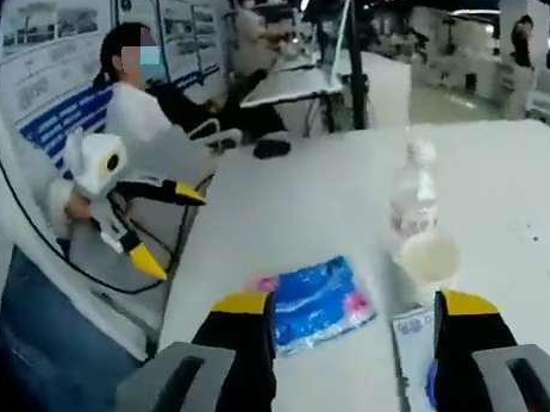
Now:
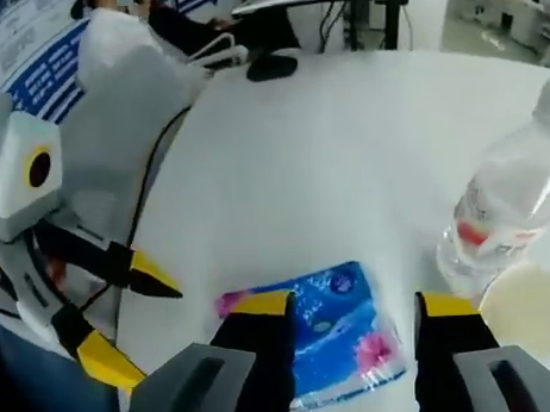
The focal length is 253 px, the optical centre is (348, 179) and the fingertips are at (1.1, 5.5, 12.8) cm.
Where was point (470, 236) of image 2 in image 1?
[397, 223]
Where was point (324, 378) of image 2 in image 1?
[324, 320]
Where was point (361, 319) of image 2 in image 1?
[346, 283]
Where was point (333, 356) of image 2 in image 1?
[327, 306]
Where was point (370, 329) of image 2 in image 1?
[352, 289]
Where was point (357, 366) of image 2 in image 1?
[345, 311]
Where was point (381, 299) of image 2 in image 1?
[358, 275]
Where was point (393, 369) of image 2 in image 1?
[369, 313]
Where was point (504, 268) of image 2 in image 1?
[412, 236]
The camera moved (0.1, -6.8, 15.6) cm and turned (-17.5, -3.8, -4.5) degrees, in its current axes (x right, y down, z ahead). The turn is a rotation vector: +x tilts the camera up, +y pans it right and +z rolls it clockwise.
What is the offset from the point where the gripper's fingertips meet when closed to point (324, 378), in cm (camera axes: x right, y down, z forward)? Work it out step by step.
Match in image 1: (324, 320)
Lens distortion: too large to triangulate
Depth ≈ 14.1 cm
Right of the camera ≈ -1.8 cm
Down from the camera ≈ 14.4 cm
From the fingertips = (right, down, depth) − fingertips = (-1.8, 14.4, 14.1) − (1.1, 5.5, 12.8) = (-2.9, 8.9, 1.3) cm
Between the fingers? no
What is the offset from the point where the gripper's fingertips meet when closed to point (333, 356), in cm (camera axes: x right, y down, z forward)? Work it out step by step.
Match in image 1: (327, 306)
Lens distortion: too large to triangulate
Depth ≈ 14.9 cm
Right of the camera ≈ -1.1 cm
Down from the camera ≈ 12.8 cm
From the fingertips = (right, down, depth) − fingertips = (-1.1, 12.8, 14.9) − (1.1, 5.5, 12.8) = (-2.2, 7.3, 2.1) cm
Between the fingers? no
